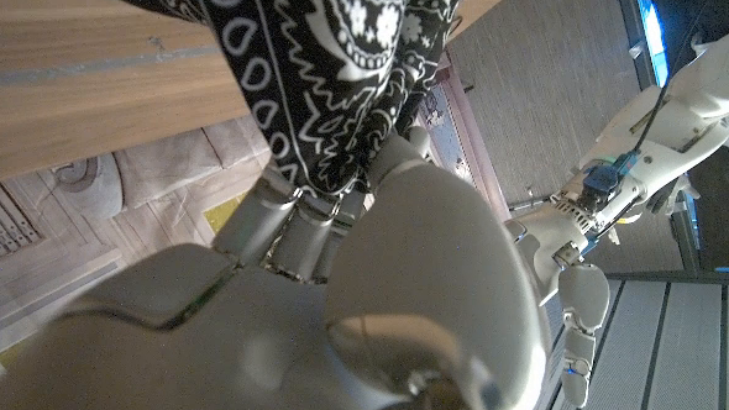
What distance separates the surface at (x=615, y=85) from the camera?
5 ft.
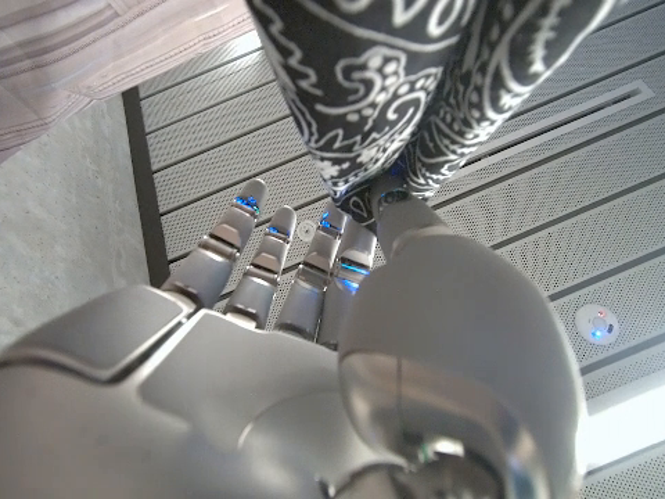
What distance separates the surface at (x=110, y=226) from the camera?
3 ft.
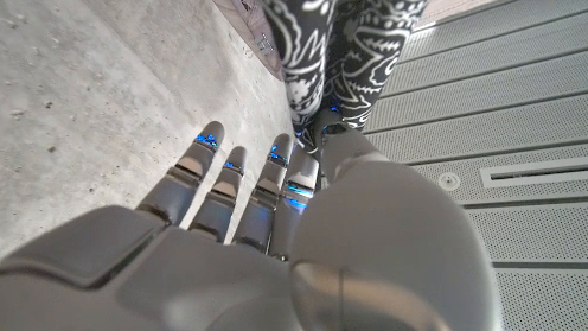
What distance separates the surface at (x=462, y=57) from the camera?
4 ft.
